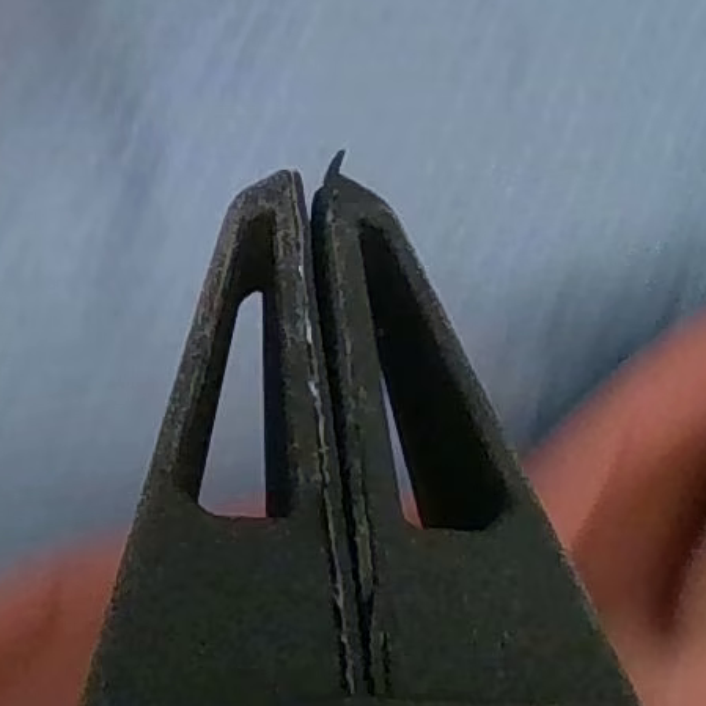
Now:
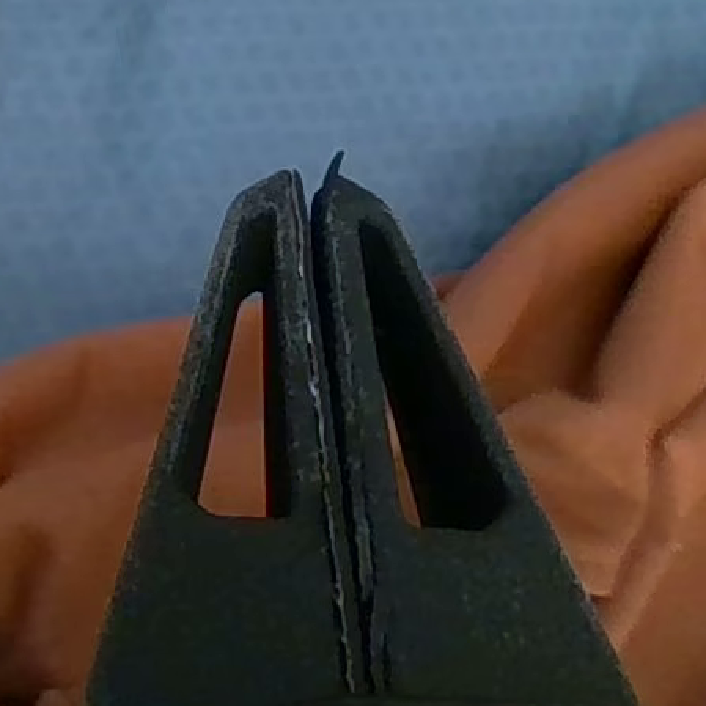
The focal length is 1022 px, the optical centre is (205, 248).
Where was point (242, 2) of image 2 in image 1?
[260, 146]
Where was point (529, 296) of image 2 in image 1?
[601, 486]
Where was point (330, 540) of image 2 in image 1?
on the gripper
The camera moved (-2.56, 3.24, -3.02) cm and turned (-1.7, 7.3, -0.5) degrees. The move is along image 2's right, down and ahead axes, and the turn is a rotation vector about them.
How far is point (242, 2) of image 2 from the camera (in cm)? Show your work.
Match in image 1: (260, 146)
Lens distortion: small
Corrected for the turn = (260, 146) rotated by (1.7, -7.3, 0.5) degrees = (131, 115)
Parallax in y = 115 - 2 = 113 px
Pixels from centre = 115 - 248 = -133 px
Depth = (focal length · move down - pixels from centre · move ahead) / parallax = (1022 · 3.24 - (-133) · (-3.02)) / 113 = (3311.28 - 401.66) / 113 = 2909.62 / 113 = 25.7 cm
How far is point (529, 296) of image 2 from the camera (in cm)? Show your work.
Match in image 1: (601, 486)
Lens distortion: small
Corrected for the turn = (601, 486) rotated by (1.7, -7.3, 0.5) degrees = (454, 448)
Parallax in y = 448 - 296 = 152 px
Pixels from centre = 448 - 248 = 200 px
Depth = (focal length · move down - pixels from centre · move ahead) / parallax = (1022 · 3.24 - 200 · (-3.02)) / 152 = (3311.28 - (-604)) / 152 = 3915.28 / 152 = 25.8 cm
